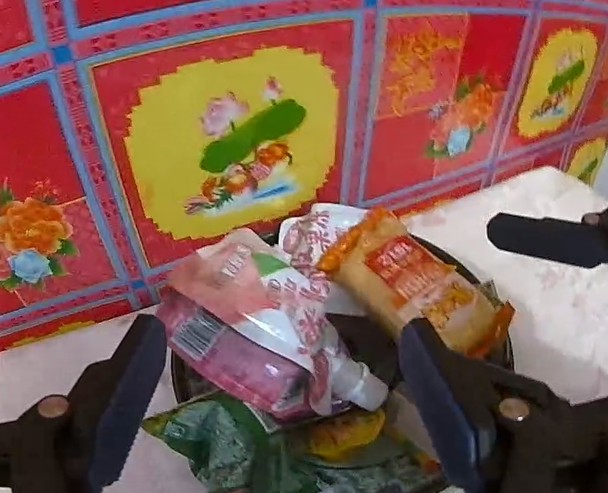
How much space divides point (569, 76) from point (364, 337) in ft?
1.002

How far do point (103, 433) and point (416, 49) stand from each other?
0.233 metres

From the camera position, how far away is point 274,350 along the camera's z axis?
14.1cm

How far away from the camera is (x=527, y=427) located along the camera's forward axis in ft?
0.236

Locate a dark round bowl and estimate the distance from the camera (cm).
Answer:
(368,337), 19.9 cm

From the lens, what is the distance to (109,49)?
0.145m

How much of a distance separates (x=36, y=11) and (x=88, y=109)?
0.166 ft

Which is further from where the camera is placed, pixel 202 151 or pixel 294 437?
pixel 202 151

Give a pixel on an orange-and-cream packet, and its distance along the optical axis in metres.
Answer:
[416, 287], 0.173 metres

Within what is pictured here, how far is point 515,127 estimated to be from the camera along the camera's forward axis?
316 millimetres

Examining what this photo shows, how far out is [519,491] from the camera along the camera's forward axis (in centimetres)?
5.7

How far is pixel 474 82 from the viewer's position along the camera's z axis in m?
0.257

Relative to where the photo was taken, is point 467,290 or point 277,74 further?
point 277,74

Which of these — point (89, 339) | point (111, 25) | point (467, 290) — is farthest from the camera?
point (89, 339)

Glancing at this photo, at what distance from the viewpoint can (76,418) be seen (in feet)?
0.233

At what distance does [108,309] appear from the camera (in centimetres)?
24.5

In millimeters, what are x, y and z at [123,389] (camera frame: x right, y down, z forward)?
(-39, 32, 83)

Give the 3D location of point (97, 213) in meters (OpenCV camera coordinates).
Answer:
(-0.105, -0.016, 0.196)

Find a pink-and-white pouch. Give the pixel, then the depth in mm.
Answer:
[257,328], 141 mm

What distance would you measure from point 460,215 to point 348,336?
0.151 m
